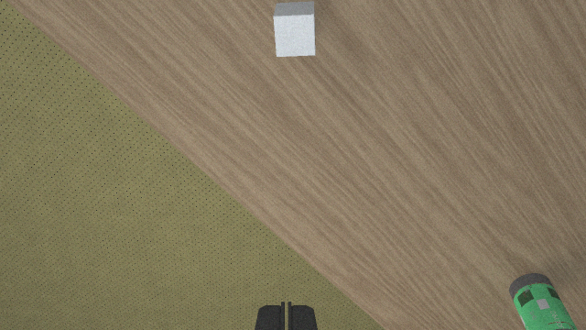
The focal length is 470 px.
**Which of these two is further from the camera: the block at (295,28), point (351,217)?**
point (351,217)

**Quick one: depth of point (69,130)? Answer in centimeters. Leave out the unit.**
122.6

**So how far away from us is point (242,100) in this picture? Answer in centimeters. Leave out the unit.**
44.8

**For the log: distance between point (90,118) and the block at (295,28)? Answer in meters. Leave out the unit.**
0.983

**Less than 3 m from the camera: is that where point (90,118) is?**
yes

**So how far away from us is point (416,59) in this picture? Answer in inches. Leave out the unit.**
16.5

